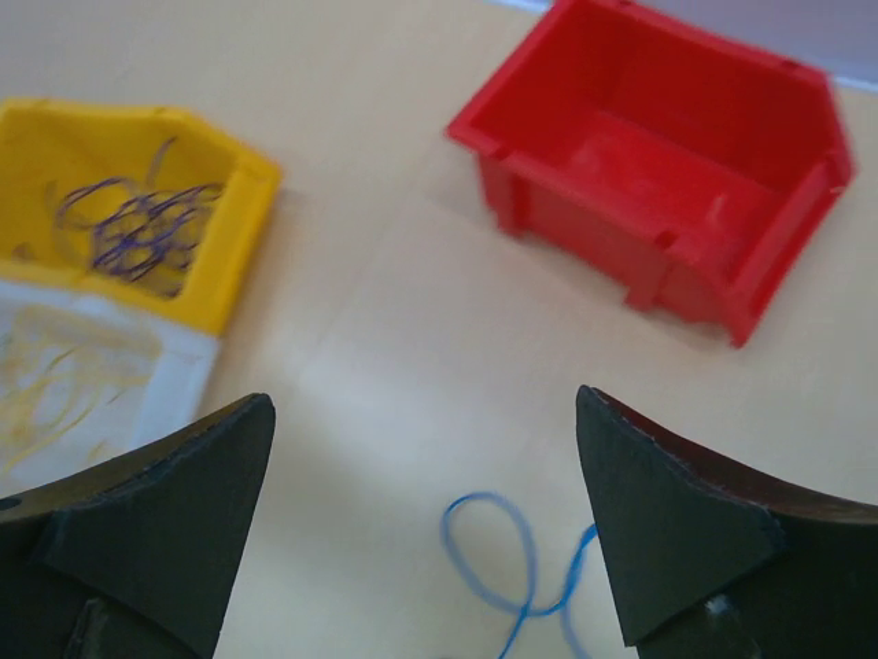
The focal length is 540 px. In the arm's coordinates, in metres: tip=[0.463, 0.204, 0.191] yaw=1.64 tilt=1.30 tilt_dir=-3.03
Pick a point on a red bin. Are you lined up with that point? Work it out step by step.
Red bin: at (672, 151)
Going straight down, the gripper lands at: (479, 486)
Error right in the picture ≈ 0.131 m
Error up in the picture ≈ 0.197 m
Picture right, in the arm's axes = (cos(yaw), sin(yaw)) = (cos(1.64), sin(1.64)) = (-0.069, 0.998)
Picture up, in the arm's axes = (-sin(yaw), cos(yaw)) = (-0.998, -0.069)
Move = error right × picture right + error up × picture up = 0.131 × (-0.069, 0.998) + 0.197 × (-0.998, -0.069) = (-0.206, 0.117) m
New position = tip + move = (0.463, 0.204) + (-0.206, 0.117) = (0.257, 0.321) m
Length of the move = √((-0.206)² + 0.117²) = 0.237 m
Lined up (within 0.02 m)? 0.237 ≥ 0.02, so no
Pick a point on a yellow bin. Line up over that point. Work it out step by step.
Yellow bin: at (59, 147)
Going straight down, the gripper lands at: (479, 486)
Error right in the picture ≈ -0.276 m
Error up in the picture ≈ 0.226 m
Picture right, in the arm's axes = (cos(yaw), sin(yaw)) = (cos(1.64), sin(1.64)) = (-0.069, 0.998)
Picture up, in the arm's axes = (-sin(yaw), cos(yaw)) = (-0.998, -0.069)
Move = error right × picture right + error up × picture up = -0.276 × (-0.069, 0.998) + 0.226 × (-0.998, -0.069) = (-0.207, -0.291) m
New position = tip + move = (0.463, 0.204) + (-0.207, -0.291) = (0.256, -0.087) m
Length of the move = √((-0.207)² + (-0.291)²) = 0.357 m
Already lined up (within 0.02 m)? 0.357 ≥ 0.02, so no
